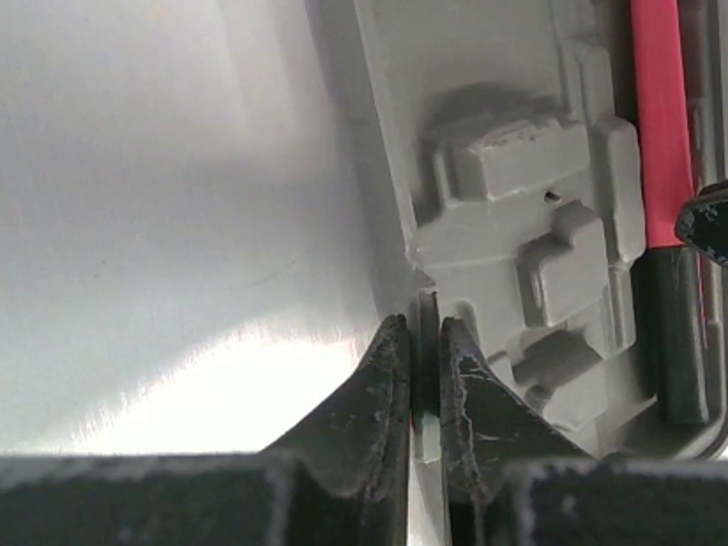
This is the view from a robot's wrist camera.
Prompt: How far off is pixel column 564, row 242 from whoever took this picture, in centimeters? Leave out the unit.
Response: 18.5

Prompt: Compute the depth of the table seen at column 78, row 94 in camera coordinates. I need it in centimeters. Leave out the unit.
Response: 13.3

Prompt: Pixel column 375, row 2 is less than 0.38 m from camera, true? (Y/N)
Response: Y

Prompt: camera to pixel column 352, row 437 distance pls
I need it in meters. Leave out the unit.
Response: 0.086

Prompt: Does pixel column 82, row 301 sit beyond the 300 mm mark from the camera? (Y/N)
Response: N

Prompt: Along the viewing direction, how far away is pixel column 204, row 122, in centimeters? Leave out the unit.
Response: 14.6

